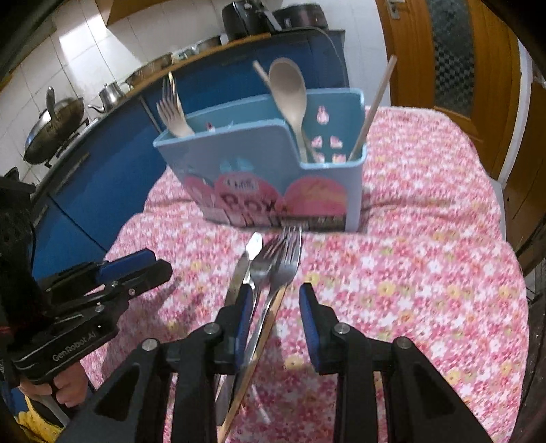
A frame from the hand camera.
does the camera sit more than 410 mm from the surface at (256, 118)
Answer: nope
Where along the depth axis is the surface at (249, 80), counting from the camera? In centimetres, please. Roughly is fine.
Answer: 63 cm or so.
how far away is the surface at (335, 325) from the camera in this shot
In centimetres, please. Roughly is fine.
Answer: 8 cm or so.
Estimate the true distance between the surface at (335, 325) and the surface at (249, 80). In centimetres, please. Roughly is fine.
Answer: Close to 84 cm.
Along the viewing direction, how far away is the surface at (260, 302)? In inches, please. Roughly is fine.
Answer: Maybe 7 in.
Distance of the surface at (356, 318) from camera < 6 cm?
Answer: nope
